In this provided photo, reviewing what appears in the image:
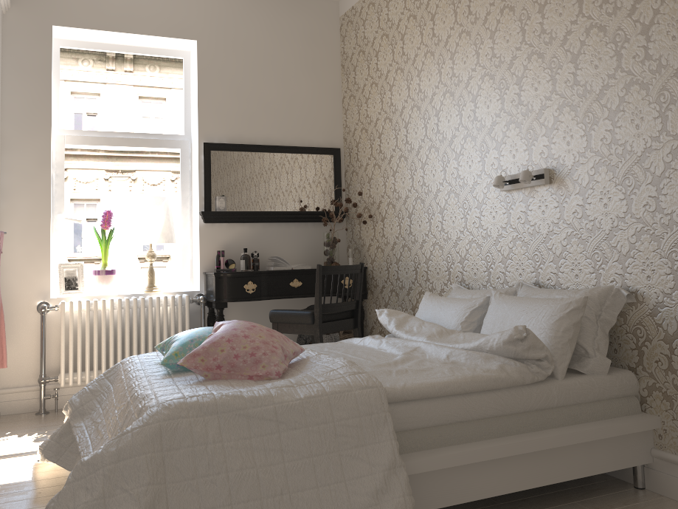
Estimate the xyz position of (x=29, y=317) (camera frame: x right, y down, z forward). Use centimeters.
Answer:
(-194, 39, 415)

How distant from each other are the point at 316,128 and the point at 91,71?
1665 millimetres

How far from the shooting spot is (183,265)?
15.6 feet

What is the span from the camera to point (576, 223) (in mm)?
2778

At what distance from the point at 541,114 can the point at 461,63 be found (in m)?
0.75

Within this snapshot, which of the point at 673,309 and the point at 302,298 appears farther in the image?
the point at 302,298

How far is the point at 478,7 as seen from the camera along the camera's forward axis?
11.0 ft

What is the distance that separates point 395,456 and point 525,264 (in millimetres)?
1457

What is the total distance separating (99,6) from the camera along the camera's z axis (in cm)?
431

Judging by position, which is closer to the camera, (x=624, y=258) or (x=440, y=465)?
(x=440, y=465)

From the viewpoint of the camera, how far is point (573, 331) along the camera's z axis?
245 centimetres

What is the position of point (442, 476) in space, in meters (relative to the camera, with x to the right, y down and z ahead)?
(0.33, 0.70, 2.11)

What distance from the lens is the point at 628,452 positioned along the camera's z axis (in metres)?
2.43

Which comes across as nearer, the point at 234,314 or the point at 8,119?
the point at 8,119

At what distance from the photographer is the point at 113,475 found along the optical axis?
67.2 inches

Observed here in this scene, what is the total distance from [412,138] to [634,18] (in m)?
1.74

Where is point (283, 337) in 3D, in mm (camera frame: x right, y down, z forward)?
(-201, 298, 2399)

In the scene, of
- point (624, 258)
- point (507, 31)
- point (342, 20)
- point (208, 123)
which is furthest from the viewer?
point (342, 20)

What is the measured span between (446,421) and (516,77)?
1.74 m

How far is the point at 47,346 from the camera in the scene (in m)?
4.19

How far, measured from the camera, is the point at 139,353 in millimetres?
4373

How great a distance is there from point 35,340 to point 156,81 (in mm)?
1986

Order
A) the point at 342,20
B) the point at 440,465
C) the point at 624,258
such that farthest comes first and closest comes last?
the point at 342,20, the point at 624,258, the point at 440,465
